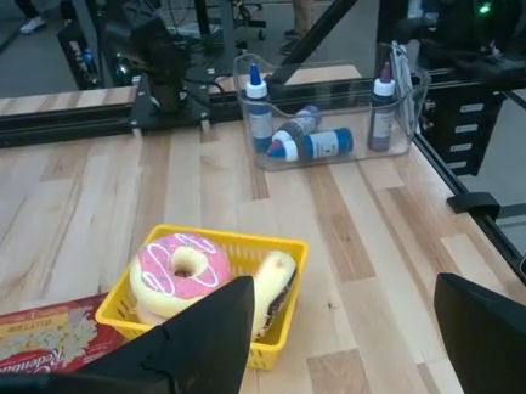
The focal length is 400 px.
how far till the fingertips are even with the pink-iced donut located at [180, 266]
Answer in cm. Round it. Still 21 cm.
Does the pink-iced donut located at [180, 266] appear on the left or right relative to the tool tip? Left, as far as I can tell.
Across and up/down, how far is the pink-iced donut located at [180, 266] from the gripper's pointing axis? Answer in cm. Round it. The gripper should go 13 cm to the left and 10 cm down.
